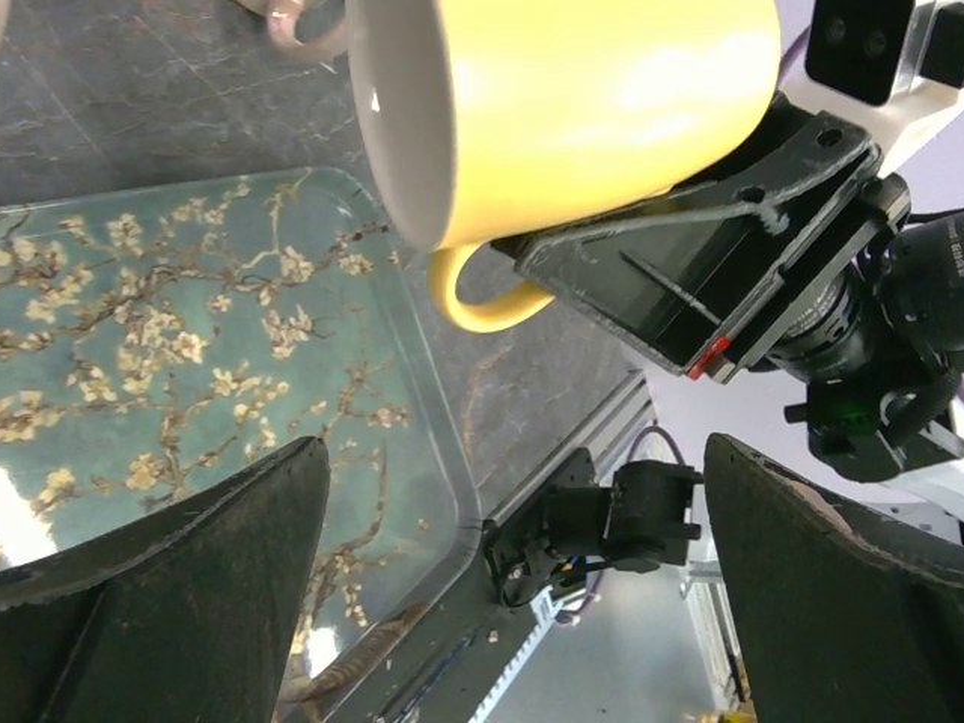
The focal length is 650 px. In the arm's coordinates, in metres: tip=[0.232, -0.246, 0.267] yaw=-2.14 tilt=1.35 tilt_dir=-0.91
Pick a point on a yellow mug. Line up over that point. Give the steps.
Yellow mug: at (549, 106)
Going straight down, the gripper lands at: (54, 500)
Error right in the picture ~ -0.017 m, ignoring height (the point only appears right of the landing spot because of the viewpoint)
Error up in the picture ~ 0.070 m
Picture right, in the arm's axes = (cos(yaw), sin(yaw)) = (cos(-2.14), sin(-2.14)) = (-0.539, -0.842)
Picture up, in the arm's axes = (-sin(yaw), cos(yaw)) = (0.842, -0.539)
Move = error right * picture right + error up * picture up = -0.017 * (-0.539, -0.842) + 0.070 * (0.842, -0.539) = (0.068, -0.023) m
New position = tip + move = (0.232, -0.246) + (0.068, -0.023) = (0.300, -0.269) m
Distance to move = sqrt(0.068**2 + (-0.023)**2) = 0.072 m
Already lined up (within 0.02 m)? 0.072 >= 0.02, so no
